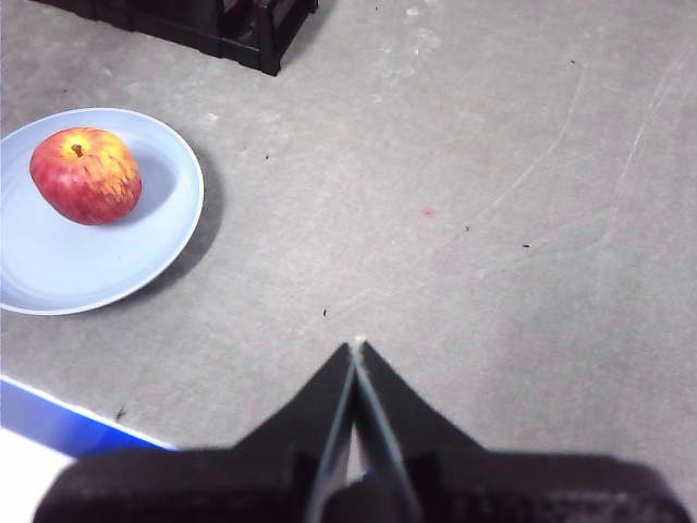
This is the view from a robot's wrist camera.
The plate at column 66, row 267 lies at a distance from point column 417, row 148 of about 31.7 centimetres.
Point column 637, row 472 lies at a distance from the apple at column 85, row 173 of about 39.0 centimetres.
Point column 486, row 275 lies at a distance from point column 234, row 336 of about 21.1 centimetres.
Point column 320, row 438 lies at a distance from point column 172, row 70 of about 50.3 centimetres.
